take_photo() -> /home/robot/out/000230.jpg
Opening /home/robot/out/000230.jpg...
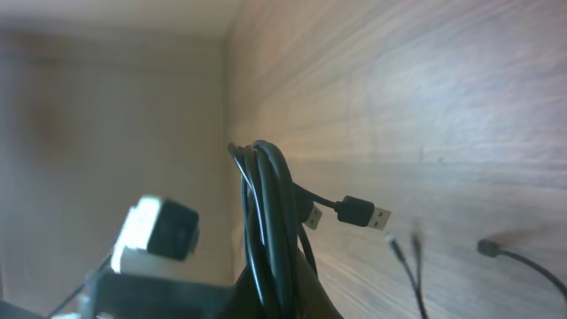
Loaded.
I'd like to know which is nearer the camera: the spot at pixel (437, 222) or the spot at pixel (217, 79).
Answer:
the spot at pixel (437, 222)
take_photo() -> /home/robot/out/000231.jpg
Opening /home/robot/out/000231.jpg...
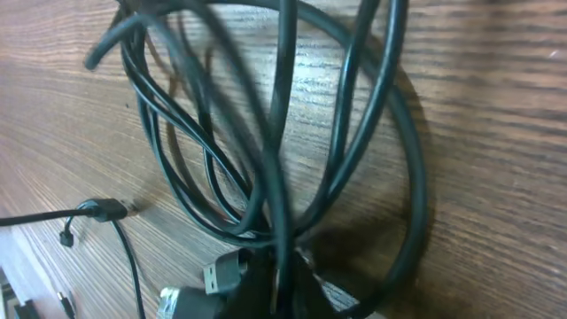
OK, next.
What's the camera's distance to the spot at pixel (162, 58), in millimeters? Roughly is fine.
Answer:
139 mm
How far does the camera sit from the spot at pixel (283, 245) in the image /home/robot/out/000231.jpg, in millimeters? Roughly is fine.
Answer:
90 mm
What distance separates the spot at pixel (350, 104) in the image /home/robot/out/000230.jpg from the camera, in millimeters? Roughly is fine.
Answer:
345 mm
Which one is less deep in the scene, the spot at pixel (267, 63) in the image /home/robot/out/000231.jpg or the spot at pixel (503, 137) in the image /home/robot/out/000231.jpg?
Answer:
the spot at pixel (503, 137) in the image /home/robot/out/000231.jpg
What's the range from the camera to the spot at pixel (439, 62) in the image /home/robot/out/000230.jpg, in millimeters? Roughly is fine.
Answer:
235 mm
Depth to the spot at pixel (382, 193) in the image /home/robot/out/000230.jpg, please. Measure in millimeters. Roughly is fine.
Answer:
302 mm
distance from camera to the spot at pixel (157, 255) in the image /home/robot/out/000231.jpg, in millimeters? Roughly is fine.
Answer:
167 mm
